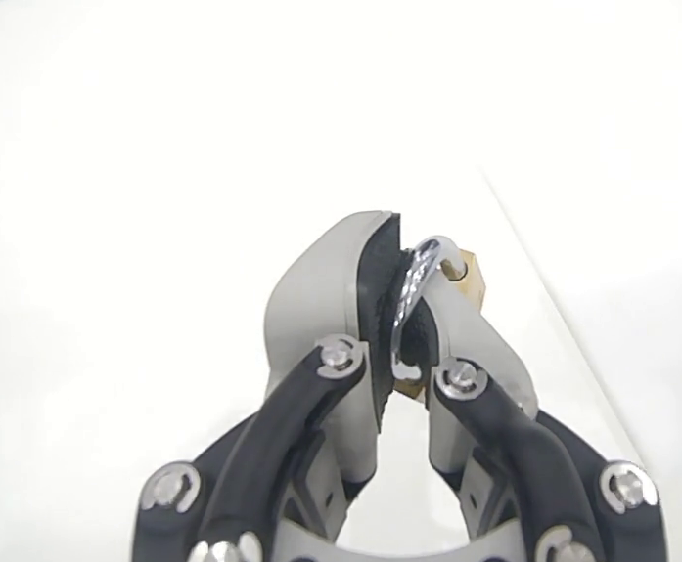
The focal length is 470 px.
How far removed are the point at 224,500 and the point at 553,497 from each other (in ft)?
0.156

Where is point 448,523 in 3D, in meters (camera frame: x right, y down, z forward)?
(0.052, 0.118, 0.224)

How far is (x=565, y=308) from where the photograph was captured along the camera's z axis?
24.0cm

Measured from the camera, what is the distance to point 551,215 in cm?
25.2

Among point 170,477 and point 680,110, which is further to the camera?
point 680,110

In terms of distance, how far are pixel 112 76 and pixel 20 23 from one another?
0.084 metres

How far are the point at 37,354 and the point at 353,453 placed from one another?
0.235 metres

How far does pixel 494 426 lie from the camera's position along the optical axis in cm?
7.6

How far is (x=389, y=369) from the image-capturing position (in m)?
0.110

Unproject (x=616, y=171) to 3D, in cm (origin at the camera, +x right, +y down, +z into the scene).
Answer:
(16.3, -6.5, 25.4)

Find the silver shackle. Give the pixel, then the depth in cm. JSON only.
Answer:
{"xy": [414, 281], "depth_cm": 10.7}

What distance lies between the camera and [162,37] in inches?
12.11

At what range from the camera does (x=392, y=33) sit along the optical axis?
294 mm

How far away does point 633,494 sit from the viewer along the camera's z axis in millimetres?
71

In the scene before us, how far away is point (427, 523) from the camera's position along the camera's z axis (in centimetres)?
22.5

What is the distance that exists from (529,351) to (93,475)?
228mm

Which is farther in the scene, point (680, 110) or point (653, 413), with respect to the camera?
point (680, 110)

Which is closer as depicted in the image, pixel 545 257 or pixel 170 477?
pixel 170 477
